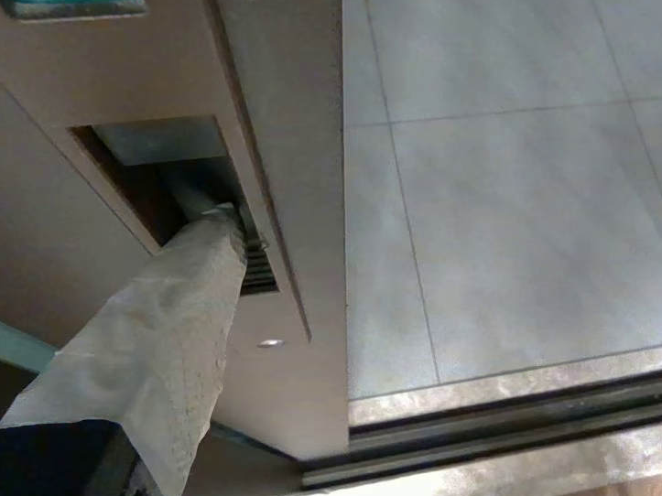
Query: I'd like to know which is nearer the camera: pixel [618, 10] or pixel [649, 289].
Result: Looking at pixel [618, 10] and pixel [649, 289], what sits nearer the lens is pixel [649, 289].
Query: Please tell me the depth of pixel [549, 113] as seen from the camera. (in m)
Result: Relative to the camera, pixel [549, 113] sits at a depth of 1.34 metres.
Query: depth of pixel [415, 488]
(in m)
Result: The distance between the camera and pixel [415, 488] comes out to 1.04 metres.
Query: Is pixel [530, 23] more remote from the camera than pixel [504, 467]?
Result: Yes.
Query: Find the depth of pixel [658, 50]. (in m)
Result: Seen from the camera, pixel [658, 50] lies at a depth of 1.39 metres.
